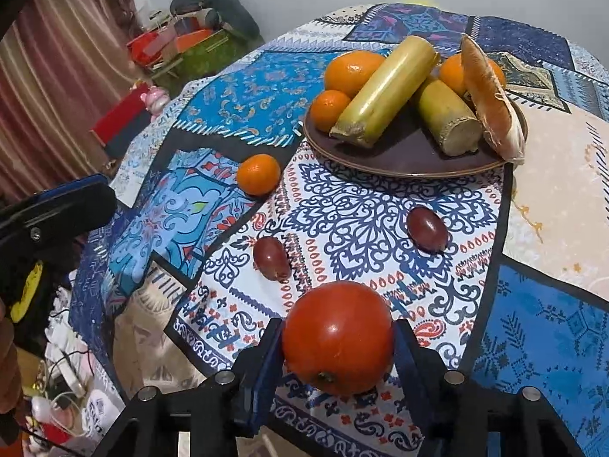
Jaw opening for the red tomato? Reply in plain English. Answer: It's about 4.5 centimetres across.
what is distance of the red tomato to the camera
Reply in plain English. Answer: Around 9.5 centimetres.
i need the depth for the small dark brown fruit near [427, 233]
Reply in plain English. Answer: It's roughly 14.1 centimetres from the lens.
